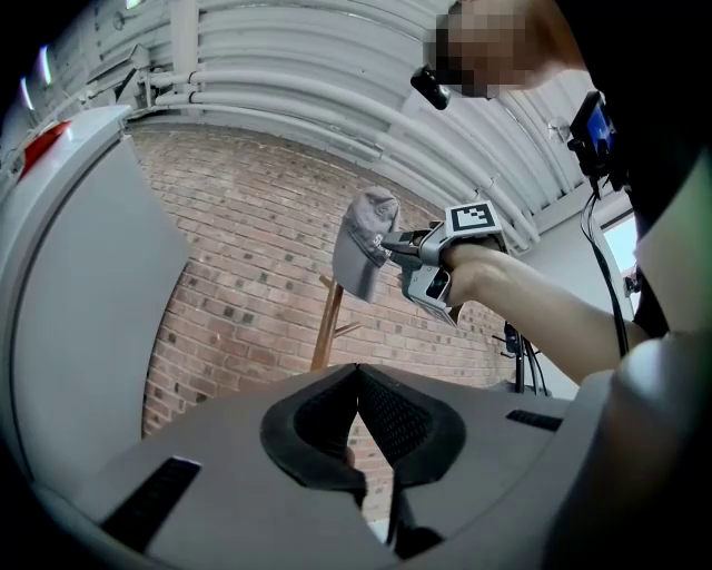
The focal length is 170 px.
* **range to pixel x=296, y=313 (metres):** 0.651
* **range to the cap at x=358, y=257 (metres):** 0.300
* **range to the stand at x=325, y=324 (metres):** 0.337
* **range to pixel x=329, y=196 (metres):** 0.915
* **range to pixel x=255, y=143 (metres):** 0.856
